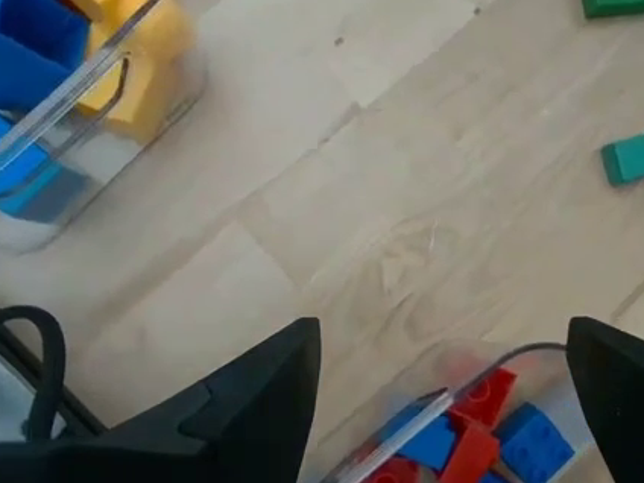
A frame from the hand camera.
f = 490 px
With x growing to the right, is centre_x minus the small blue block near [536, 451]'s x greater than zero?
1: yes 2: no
2
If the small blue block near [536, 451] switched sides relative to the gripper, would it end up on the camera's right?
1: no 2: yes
1
